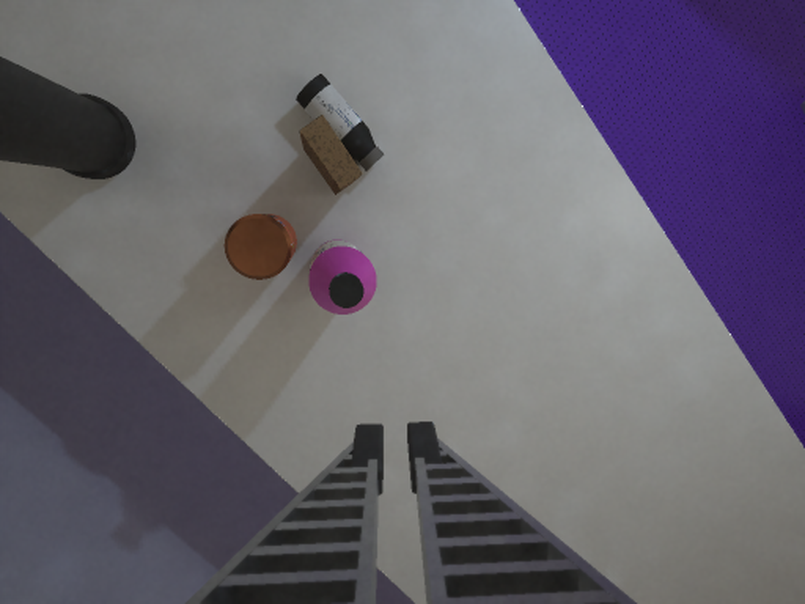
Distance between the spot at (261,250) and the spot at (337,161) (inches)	5
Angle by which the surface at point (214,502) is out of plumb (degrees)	0
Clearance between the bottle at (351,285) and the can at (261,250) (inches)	1
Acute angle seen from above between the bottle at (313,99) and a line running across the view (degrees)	48
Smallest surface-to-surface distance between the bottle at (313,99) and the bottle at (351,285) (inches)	3
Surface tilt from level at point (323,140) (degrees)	0
